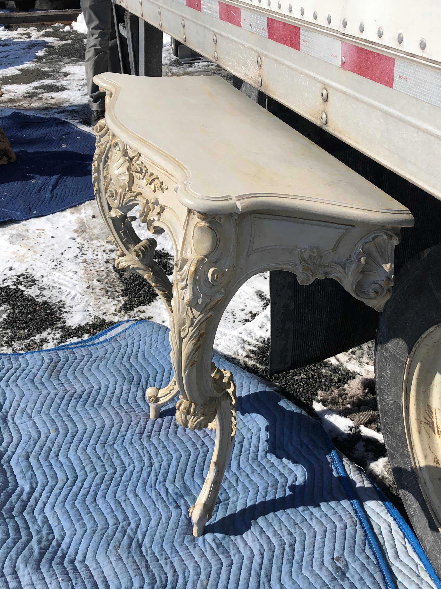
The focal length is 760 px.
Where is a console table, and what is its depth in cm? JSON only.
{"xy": [226, 225], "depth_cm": 161.2}
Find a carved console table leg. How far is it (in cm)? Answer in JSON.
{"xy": [116, 208], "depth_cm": 201.7}
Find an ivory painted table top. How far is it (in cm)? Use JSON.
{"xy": [237, 151], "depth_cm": 179.8}
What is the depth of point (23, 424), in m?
2.537
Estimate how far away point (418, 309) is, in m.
1.921
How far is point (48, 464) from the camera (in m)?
2.372
